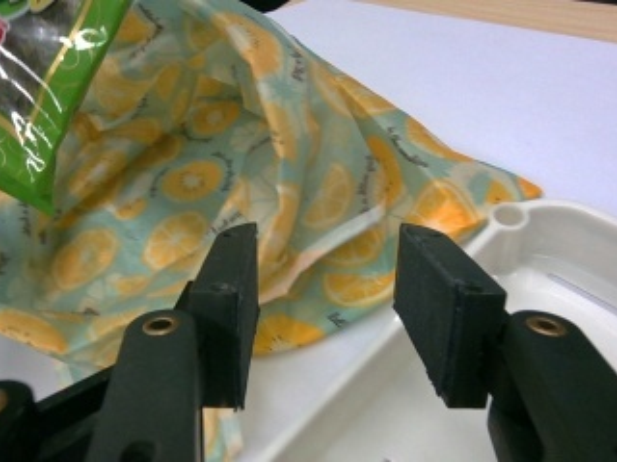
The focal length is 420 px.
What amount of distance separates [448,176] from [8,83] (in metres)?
0.202

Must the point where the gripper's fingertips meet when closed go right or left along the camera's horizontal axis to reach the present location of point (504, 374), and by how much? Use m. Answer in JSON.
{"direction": "right", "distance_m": 0.029}

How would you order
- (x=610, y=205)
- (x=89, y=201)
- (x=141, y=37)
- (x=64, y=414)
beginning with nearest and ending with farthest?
(x=64, y=414), (x=610, y=205), (x=141, y=37), (x=89, y=201)

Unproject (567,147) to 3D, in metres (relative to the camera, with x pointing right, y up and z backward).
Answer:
(0.158, 0.051, -0.260)

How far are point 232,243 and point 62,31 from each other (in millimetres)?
122

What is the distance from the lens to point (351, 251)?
0.230m

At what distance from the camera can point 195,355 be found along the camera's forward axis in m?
0.063

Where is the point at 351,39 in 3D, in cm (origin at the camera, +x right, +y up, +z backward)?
(4.1, 18.3, -40.1)

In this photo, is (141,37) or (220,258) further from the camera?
(141,37)

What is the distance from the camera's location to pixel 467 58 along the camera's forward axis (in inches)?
13.38

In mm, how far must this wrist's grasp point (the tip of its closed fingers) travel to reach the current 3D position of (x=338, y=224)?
102

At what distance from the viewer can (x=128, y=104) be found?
30.0cm

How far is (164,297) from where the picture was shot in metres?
0.224

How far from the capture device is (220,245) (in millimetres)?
94

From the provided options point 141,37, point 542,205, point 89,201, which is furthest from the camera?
point 89,201

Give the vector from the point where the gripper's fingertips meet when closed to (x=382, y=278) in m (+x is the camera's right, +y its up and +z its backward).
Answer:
(0.034, -0.016, -0.109)

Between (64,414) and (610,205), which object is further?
(610,205)

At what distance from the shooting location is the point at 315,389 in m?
0.200

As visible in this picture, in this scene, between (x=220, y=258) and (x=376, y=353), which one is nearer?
(x=220, y=258)

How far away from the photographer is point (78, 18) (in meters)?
0.151

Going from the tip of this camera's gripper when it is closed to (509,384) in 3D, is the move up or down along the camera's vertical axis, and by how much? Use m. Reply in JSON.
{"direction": "down", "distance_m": 0.017}

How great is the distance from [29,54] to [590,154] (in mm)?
291

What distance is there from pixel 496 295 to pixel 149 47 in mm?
265

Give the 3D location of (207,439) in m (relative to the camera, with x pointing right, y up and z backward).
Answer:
(-0.045, -0.093, -0.184)

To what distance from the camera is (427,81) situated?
332mm

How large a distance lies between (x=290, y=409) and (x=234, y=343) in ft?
0.450

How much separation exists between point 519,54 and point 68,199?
361 millimetres
